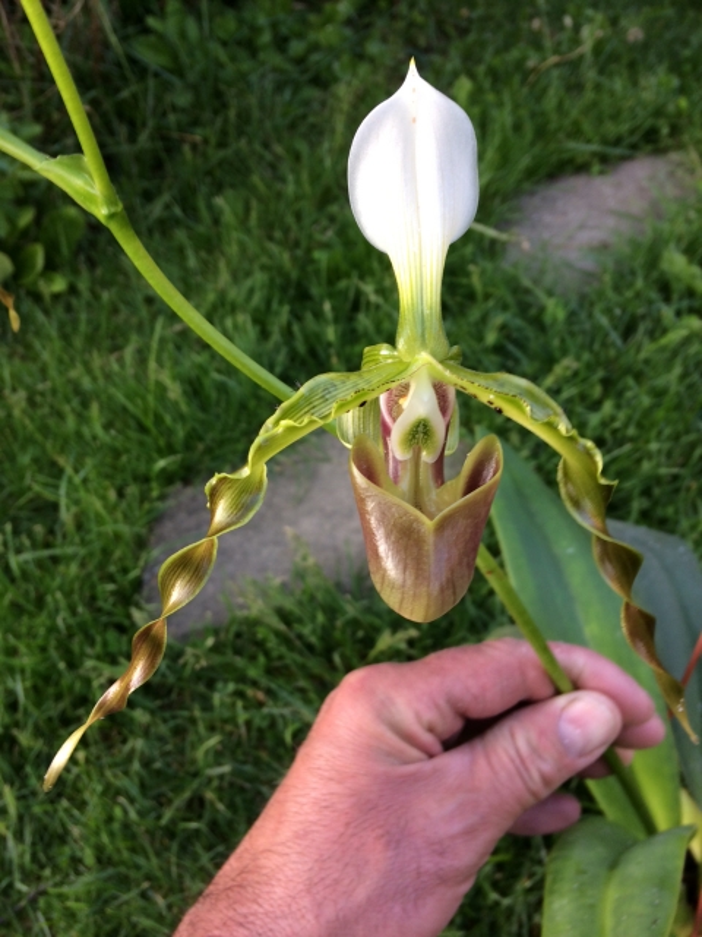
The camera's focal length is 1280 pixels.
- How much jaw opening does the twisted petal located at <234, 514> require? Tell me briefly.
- Best guess: 1.2 cm.
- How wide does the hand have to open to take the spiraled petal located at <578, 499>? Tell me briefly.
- It's about 1.5 cm across.
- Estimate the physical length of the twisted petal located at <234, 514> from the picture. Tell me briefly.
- Around 15.4 cm long.
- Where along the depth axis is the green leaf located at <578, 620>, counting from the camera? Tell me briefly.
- Depth: 49.7 cm.
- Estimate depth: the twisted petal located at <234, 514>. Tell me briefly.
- Close to 36.1 cm.
